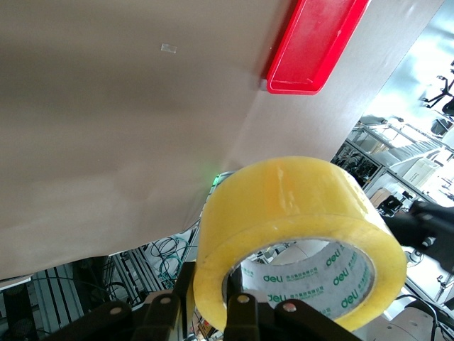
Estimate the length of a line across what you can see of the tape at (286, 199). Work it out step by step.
Actual size: about 9.2 cm
Opposite edges: (199, 243), (398, 243)
Size in the image = 398 - 199 = 199 px
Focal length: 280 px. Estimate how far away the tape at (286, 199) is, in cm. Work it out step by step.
Depth = focal length * actual size / size in the image = 280 * 9.2 / 199 = 12.9 cm
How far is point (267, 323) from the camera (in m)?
0.11
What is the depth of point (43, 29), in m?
0.39
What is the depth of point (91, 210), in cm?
67.9
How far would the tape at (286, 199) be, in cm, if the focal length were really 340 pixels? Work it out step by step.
Depth = focal length * actual size / size in the image = 340 * 9.2 / 199 = 15.7 cm
